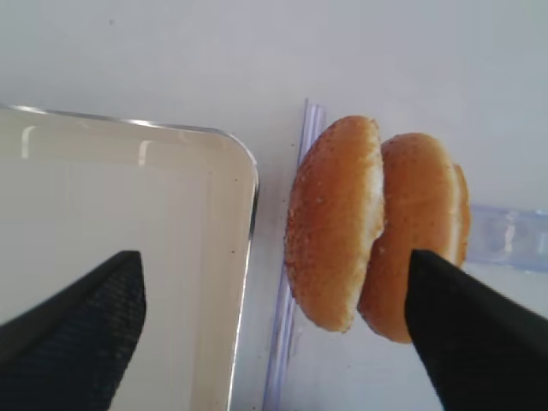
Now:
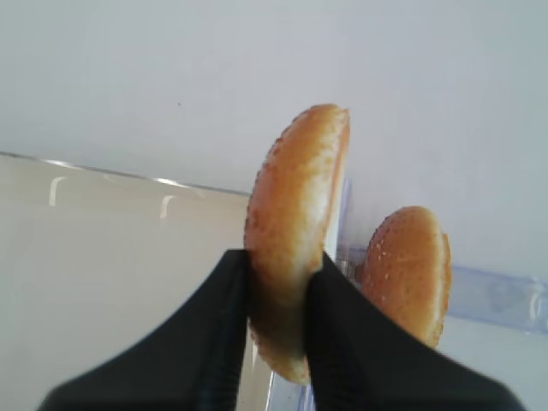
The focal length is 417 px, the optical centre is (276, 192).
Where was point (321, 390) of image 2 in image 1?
on the gripper
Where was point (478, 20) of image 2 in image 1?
out of view
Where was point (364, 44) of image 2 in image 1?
out of view
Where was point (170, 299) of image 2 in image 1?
hidden
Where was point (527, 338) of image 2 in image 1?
[530, 277]
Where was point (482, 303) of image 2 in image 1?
[482, 242]
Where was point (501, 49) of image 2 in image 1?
out of view
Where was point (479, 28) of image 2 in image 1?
out of view
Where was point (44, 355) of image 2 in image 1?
out of view
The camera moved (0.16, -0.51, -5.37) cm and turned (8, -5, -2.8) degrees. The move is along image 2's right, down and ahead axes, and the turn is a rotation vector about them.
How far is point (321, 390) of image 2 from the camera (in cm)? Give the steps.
Same point in image 1: it moves with the camera, so can't triangulate
Depth by eye ≈ 9.1 cm
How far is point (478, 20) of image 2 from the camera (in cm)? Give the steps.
Same point in image 1: out of view, so can't triangulate
Depth by eye ≈ 29.4 cm
